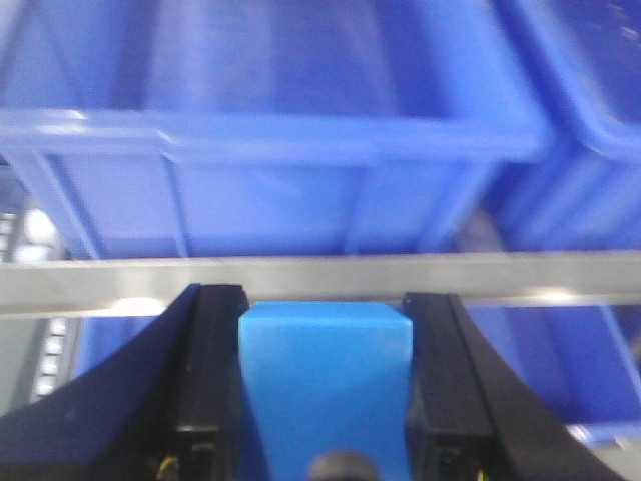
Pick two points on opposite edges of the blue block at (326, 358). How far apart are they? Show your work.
Real size ~ 2.9 cm
Endpoints: (326, 303), (326, 451)
Size in pixels = 451 - 303 = 148 px
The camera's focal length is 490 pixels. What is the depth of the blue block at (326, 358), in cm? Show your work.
Distance = focal length * real size / size in pixels = 490 * 2.9 / 148 = 9.6 cm
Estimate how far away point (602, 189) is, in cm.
39.2
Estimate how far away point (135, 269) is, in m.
0.424
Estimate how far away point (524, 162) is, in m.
0.408
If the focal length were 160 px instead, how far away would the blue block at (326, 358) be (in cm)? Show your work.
Distance = focal length * real size / size in pixels = 160 * 2.9 / 148 = 3.1 cm
